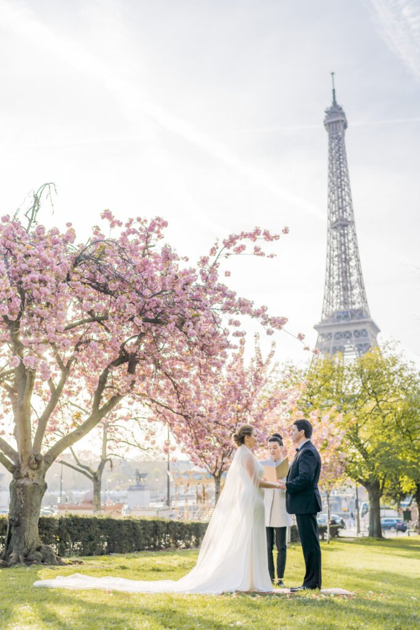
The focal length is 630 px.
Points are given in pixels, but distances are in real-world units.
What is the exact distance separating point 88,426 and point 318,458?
23.7ft

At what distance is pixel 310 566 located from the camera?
8086 mm

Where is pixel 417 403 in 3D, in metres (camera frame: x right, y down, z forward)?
(13.00, 5.58, 39.31)

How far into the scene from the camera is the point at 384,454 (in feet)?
120

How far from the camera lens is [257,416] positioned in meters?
21.2

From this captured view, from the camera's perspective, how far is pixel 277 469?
30.5ft

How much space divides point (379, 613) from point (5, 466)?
885cm

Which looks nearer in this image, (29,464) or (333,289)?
(29,464)

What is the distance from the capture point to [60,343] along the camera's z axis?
37.3ft

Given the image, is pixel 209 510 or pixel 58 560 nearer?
pixel 58 560

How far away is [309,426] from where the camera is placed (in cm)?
798

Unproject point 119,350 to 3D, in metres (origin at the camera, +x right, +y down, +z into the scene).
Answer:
(-1.97, 0.77, 13.63)

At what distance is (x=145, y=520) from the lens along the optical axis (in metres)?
18.7

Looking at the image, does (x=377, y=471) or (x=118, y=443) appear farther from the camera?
(x=377, y=471)

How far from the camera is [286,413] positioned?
115ft

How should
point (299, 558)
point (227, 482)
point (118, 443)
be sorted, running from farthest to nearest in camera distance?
point (118, 443) → point (299, 558) → point (227, 482)

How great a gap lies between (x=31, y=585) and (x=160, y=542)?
11.3m

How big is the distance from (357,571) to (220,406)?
18.7ft

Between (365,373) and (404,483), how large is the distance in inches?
291

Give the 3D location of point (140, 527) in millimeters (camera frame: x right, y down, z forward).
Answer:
(-2003, 6125, 18062)

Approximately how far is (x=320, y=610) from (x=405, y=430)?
116ft

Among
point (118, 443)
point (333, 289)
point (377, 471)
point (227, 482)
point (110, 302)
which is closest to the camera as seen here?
point (227, 482)

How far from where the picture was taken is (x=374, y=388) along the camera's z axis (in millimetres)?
41188
